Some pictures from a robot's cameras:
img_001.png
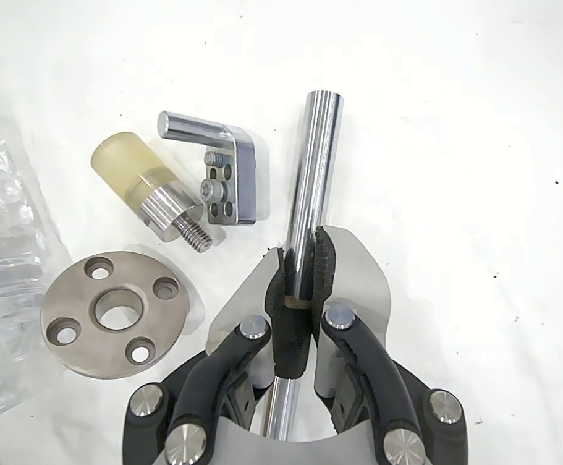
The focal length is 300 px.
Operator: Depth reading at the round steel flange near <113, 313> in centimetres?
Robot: About 15.8 cm
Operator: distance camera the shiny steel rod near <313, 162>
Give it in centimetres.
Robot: About 11.2 cm
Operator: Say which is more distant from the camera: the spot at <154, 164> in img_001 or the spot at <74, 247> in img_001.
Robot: The spot at <74, 247> in img_001
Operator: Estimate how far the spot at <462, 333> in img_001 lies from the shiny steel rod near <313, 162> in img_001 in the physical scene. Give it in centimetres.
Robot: About 10.5 cm
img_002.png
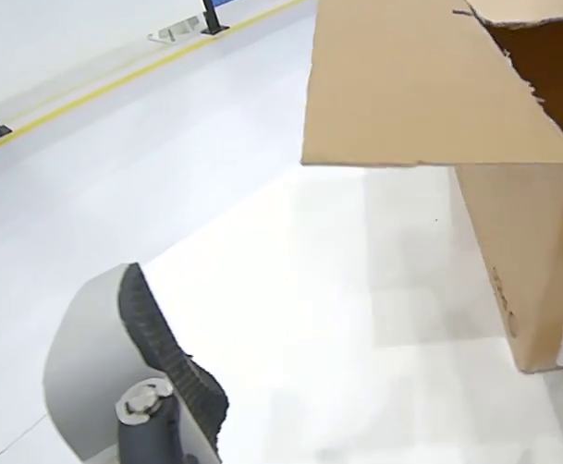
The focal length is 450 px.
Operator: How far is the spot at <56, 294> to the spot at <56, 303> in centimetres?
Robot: About 4.4 cm
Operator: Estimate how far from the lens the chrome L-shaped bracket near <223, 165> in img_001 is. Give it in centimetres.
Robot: About 12.9 cm
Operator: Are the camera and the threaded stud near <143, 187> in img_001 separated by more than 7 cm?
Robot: Yes
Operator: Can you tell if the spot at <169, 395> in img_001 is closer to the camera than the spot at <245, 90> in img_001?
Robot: Yes
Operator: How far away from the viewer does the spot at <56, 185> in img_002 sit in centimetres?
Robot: About 206.6 cm
